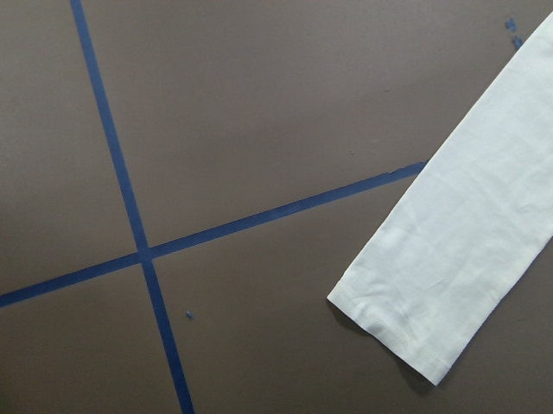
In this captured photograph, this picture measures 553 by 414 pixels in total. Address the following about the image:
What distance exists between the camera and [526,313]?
0.353m

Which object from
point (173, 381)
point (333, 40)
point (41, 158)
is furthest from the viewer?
point (333, 40)

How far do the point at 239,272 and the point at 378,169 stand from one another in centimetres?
15.6

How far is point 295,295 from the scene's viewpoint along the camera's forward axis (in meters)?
0.349

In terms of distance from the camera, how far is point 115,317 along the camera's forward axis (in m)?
0.340

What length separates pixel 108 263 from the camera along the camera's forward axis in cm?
34.6

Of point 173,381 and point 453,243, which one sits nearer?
point 173,381

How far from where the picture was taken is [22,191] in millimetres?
352

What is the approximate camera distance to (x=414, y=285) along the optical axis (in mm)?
352

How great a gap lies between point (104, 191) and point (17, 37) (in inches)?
6.78

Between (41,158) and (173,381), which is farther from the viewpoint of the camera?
(41,158)

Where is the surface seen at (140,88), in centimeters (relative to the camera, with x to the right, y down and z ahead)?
(-12.6, -11.2, 37.0)

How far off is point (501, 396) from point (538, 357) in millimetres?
48

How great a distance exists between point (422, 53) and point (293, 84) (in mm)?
129

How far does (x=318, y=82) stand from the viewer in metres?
0.378

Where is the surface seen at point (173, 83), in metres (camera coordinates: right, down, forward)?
(-0.096, -0.117, 0.372)

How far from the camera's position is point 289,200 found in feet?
1.182

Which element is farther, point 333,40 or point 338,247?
point 333,40

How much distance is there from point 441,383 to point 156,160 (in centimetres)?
31.4

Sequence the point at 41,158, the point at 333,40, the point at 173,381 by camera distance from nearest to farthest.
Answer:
the point at 173,381 < the point at 41,158 < the point at 333,40

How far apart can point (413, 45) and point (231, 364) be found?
1.111 ft

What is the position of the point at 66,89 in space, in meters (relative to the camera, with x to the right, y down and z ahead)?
(-0.193, -0.110, 0.367)

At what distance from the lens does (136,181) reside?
0.358 meters
